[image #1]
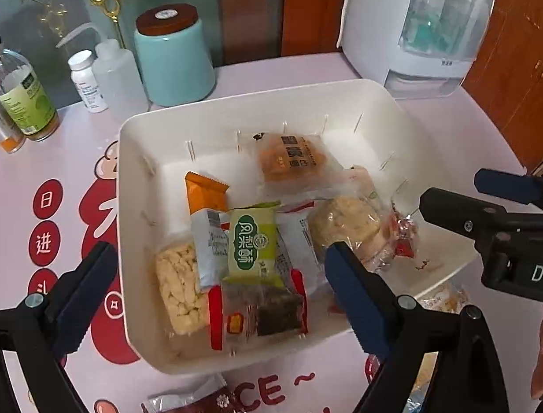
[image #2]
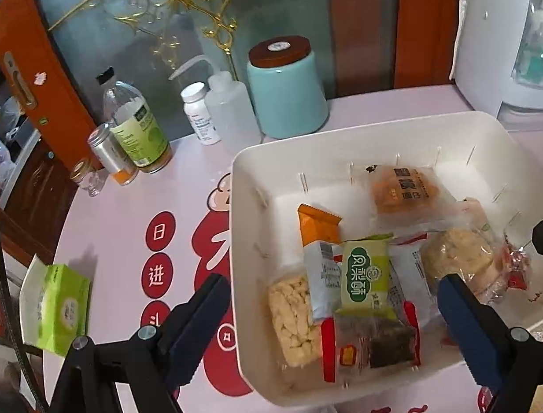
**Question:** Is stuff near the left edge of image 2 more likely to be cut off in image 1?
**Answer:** yes

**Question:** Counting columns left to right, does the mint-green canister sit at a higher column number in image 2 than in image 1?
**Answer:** yes

